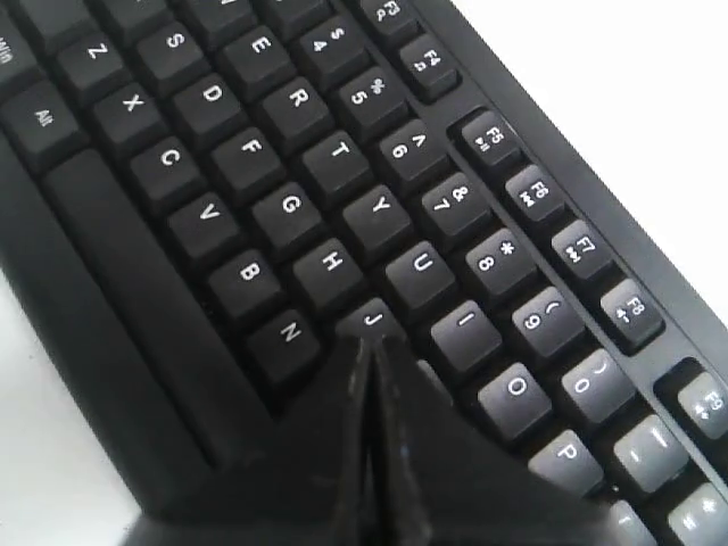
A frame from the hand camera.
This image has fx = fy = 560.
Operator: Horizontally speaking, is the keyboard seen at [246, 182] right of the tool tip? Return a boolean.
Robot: false
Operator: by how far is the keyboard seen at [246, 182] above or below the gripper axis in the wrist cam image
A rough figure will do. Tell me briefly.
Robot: Estimate: 4 centimetres up.
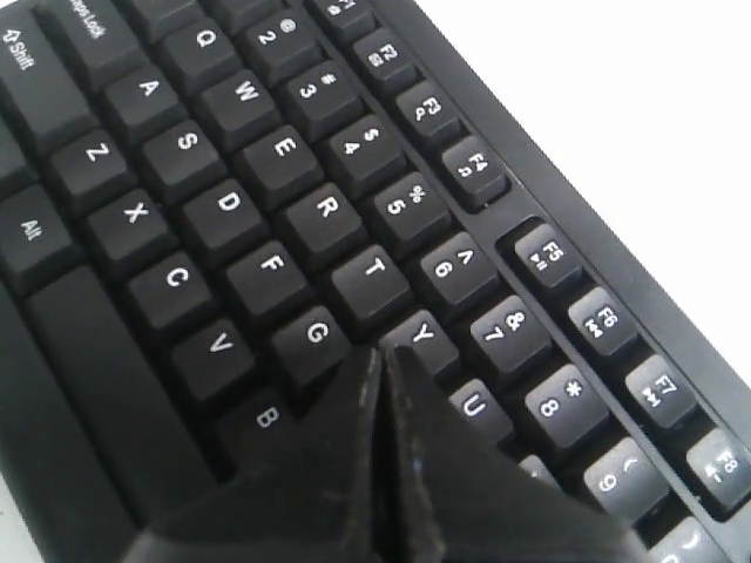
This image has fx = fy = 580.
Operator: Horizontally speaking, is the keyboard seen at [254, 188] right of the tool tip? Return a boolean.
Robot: false
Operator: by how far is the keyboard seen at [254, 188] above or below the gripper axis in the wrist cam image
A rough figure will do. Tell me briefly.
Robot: Estimate: 4 centimetres up.
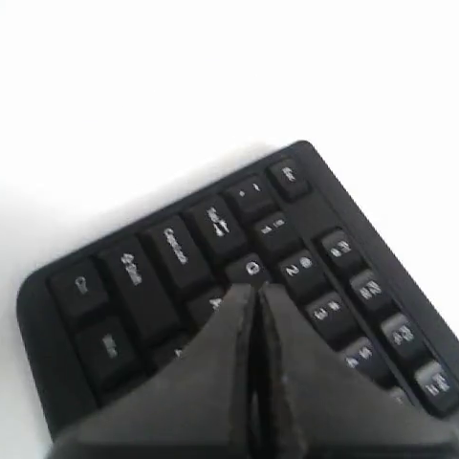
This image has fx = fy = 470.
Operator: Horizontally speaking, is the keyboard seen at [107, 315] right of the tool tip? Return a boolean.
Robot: false
